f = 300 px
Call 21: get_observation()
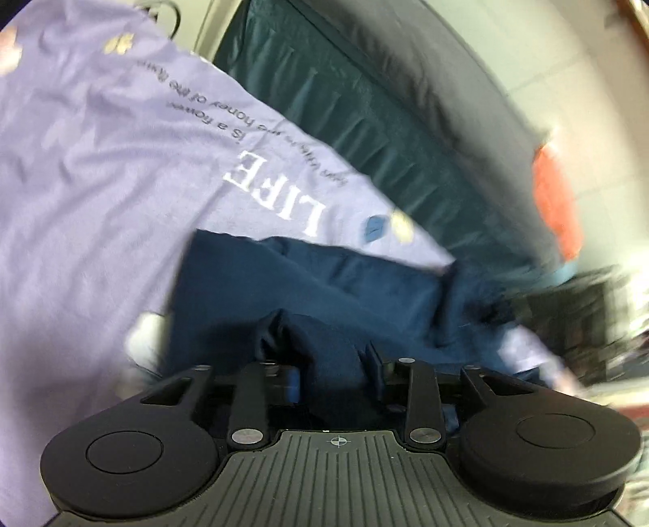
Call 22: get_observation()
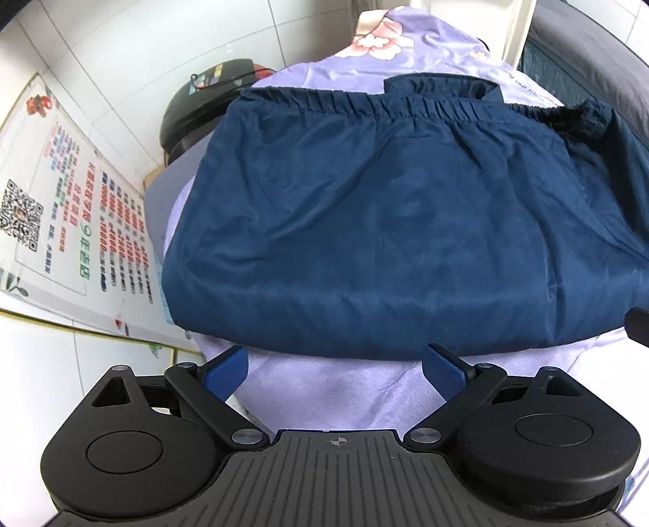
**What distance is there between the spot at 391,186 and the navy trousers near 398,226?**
0.038 m

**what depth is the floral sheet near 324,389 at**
0.258 m

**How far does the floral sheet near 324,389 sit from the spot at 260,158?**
0.210 m

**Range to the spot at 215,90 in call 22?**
0.615 m

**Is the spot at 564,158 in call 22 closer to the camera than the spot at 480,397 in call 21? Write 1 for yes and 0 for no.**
0

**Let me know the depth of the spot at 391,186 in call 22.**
0.232 m

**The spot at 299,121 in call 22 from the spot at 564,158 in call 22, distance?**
0.293 m

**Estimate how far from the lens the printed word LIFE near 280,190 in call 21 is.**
0.259 m

